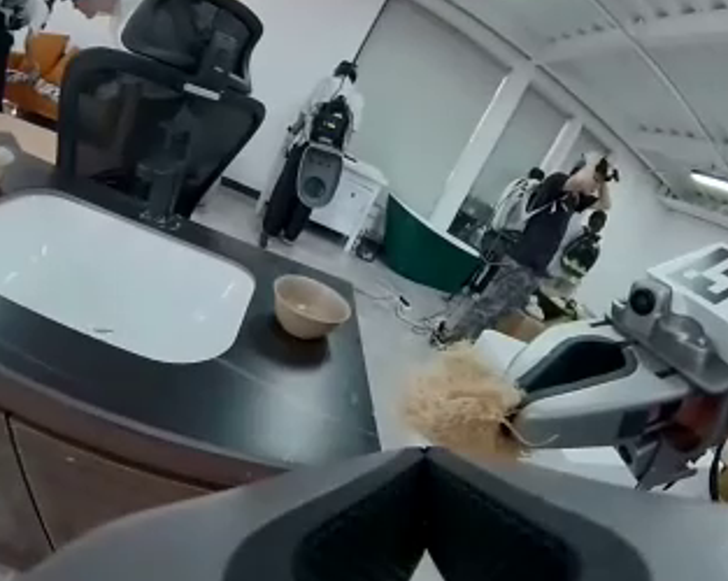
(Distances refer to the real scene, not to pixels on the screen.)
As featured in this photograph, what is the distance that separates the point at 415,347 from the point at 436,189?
89.22 inches

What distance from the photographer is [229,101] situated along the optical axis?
77.3cm

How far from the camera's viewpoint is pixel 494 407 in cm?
13.7

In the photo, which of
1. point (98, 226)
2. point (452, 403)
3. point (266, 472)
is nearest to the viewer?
point (452, 403)

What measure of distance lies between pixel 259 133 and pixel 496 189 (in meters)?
2.749

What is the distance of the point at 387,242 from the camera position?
3.523 metres

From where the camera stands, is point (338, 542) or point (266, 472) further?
point (266, 472)

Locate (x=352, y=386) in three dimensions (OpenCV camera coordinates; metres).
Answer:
(-0.017, 0.126, 0.455)

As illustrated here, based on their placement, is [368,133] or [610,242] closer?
[368,133]

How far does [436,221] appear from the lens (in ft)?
12.994

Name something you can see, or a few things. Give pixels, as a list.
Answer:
- bowl [308,305]

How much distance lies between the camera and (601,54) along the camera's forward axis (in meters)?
2.436

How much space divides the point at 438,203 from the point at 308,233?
159.1cm

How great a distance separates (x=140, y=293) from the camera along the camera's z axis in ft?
1.429

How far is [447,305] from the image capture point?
3.236 meters

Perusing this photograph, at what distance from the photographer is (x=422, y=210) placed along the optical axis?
3943 mm

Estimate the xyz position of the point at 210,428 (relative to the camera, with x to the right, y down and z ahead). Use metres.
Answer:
(-0.144, 0.128, 0.311)

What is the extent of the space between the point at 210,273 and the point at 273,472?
0.349 m
